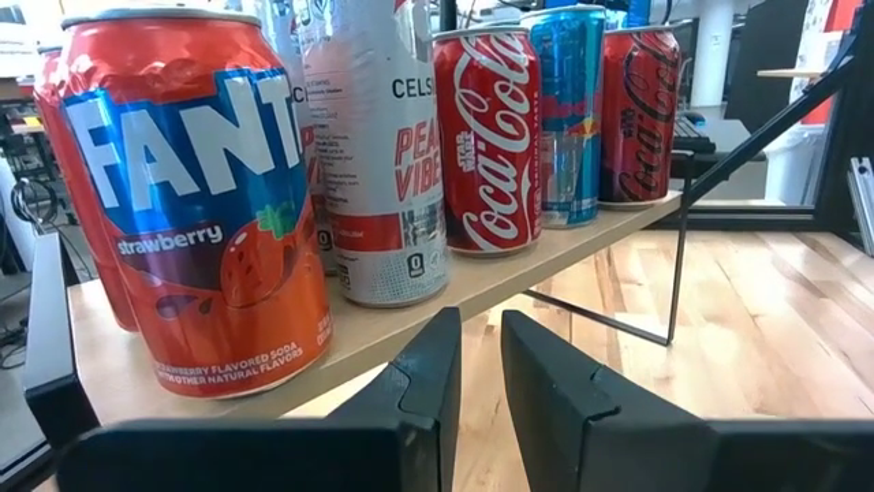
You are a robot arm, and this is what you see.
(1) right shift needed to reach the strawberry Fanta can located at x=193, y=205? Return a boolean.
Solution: False
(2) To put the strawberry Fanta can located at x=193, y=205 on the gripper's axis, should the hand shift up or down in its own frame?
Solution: Up
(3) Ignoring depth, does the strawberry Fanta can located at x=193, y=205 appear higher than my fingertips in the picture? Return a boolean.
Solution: True
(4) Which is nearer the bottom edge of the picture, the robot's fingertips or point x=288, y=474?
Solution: Point x=288, y=474
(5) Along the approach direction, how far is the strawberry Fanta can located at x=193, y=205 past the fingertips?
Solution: 1.1 in
